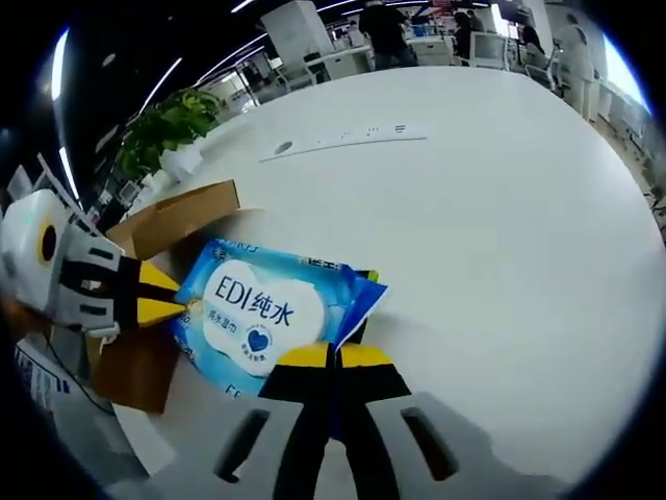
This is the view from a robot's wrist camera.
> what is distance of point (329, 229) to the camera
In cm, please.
20.7 cm
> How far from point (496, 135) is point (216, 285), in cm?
37.3 cm
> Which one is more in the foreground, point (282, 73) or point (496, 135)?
point (496, 135)
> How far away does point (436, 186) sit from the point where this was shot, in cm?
19.3 cm
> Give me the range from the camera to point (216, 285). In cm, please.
16.2 cm
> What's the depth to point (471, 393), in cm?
8.9 cm
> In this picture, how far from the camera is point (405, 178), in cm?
21.4 cm
